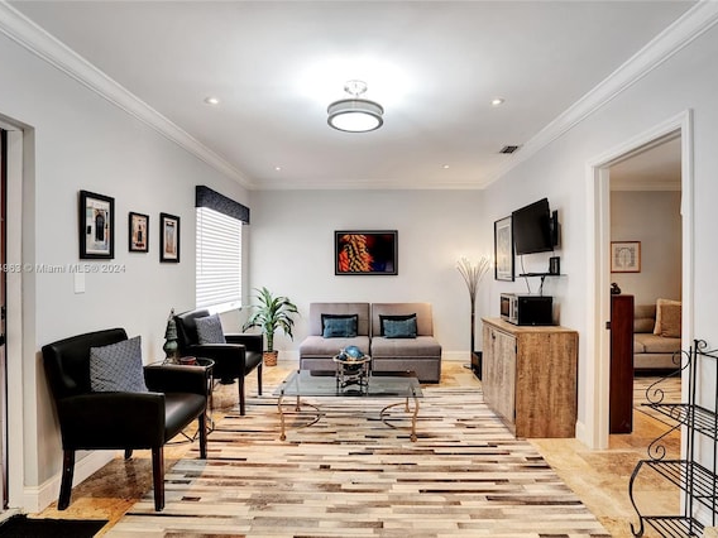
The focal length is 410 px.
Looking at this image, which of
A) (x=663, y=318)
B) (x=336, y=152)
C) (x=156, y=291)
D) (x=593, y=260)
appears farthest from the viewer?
(x=663, y=318)

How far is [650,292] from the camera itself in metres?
5.71

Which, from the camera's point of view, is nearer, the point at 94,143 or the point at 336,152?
the point at 94,143

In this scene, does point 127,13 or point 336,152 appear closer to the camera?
point 127,13

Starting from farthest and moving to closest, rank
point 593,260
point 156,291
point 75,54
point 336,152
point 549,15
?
1. point 336,152
2. point 156,291
3. point 593,260
4. point 75,54
5. point 549,15

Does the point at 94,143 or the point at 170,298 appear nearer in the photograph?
the point at 94,143

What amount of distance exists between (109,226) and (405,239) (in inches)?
153

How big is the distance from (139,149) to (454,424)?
3.41 metres

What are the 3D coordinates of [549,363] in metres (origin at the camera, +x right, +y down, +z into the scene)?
(1.51, 0.75, 3.23)

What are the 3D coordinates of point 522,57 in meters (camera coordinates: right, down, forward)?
(0.96, -1.24, 2.39)

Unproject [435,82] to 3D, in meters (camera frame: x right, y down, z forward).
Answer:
(0.51, -1.23, 2.71)

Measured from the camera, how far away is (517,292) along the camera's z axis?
454cm

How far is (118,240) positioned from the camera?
2.99 m

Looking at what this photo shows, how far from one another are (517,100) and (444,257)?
10.2 feet

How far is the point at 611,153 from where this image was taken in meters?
2.72

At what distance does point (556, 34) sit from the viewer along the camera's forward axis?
2.15 m

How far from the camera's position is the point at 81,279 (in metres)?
2.62

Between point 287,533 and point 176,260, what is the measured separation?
2.65 m

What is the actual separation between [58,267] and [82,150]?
2.49 feet

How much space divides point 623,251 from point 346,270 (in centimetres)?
392

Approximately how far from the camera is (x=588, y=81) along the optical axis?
270 cm

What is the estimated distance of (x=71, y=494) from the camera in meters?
2.41

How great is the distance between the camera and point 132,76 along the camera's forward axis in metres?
2.70
